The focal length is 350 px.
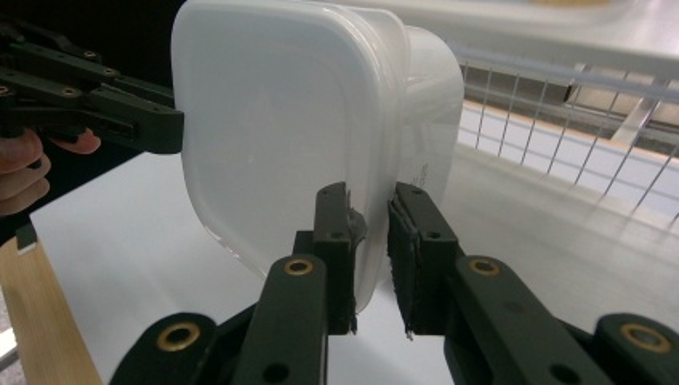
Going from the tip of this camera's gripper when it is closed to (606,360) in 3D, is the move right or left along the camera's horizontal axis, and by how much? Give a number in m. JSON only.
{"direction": "right", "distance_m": 0.033}

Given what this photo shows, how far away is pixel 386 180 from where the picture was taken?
0.348ft

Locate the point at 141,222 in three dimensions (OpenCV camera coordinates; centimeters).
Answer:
(-22.7, 3.5, 39.9)

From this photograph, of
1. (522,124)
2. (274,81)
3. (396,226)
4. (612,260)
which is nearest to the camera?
(396,226)

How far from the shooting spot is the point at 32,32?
0.188 m

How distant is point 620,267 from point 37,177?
1.346 ft

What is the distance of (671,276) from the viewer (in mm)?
256

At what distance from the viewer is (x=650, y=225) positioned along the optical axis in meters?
0.289

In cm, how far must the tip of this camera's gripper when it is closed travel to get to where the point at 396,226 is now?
2.0

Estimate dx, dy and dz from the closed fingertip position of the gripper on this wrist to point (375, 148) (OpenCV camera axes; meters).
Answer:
(0.002, -0.019, -0.014)

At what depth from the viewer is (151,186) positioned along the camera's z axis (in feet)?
1.459

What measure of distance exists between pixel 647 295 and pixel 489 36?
22.8 centimetres

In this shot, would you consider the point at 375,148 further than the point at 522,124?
No

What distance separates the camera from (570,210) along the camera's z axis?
31.1 cm

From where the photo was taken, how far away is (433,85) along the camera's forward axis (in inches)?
5.07

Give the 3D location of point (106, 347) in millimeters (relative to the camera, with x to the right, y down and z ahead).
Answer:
(-196, 131, 292)

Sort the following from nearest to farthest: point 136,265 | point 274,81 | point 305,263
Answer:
point 305,263 < point 274,81 < point 136,265

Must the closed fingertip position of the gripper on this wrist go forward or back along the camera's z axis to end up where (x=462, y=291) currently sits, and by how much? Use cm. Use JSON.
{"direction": "back", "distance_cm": 4.6}

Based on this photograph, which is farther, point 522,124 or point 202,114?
point 522,124

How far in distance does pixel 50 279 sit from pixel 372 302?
1.133 ft

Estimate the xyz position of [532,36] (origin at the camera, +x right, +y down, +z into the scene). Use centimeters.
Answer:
(8.5, -6.8, 15.1)

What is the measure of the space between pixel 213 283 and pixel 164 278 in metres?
0.053

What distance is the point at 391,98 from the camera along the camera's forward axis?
0.095 meters

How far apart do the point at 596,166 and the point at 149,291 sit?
0.464m

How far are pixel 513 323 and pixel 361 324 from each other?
0.240 metres

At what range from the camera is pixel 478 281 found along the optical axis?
0.065 meters

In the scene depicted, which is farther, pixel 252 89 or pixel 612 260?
pixel 612 260
